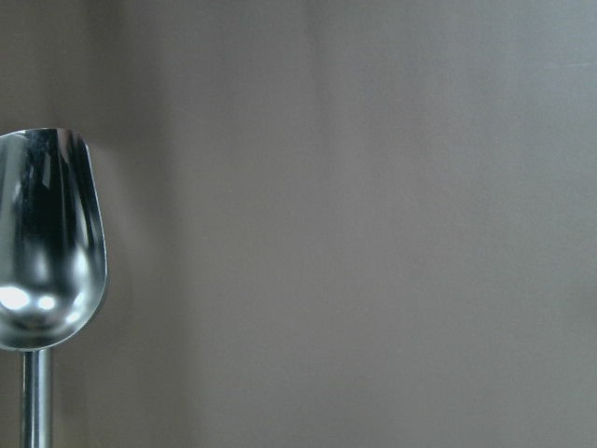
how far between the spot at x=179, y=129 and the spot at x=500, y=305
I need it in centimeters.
About 28.0cm.
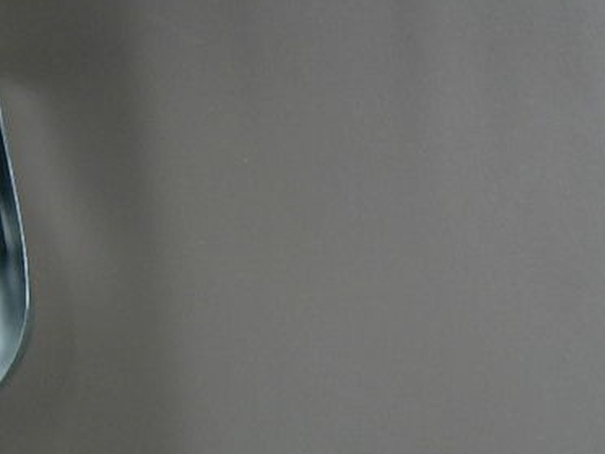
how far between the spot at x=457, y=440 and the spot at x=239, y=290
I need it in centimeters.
About 11.9cm.
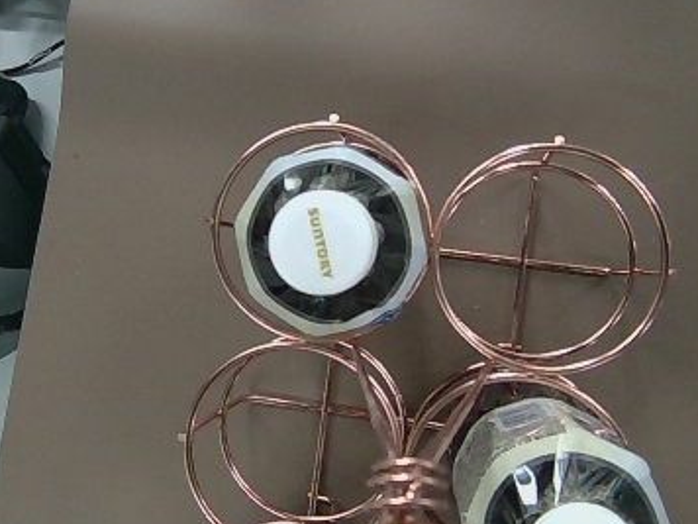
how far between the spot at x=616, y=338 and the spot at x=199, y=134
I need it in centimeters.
About 23.6cm.
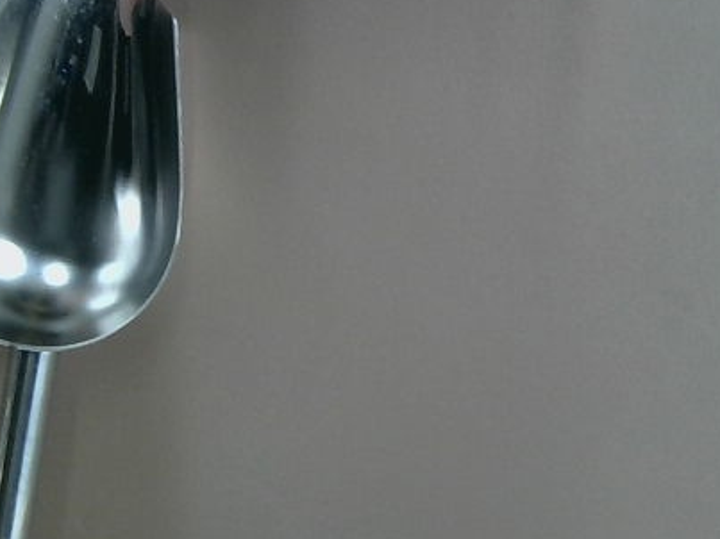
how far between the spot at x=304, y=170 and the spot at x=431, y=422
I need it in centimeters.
About 12.9cm.
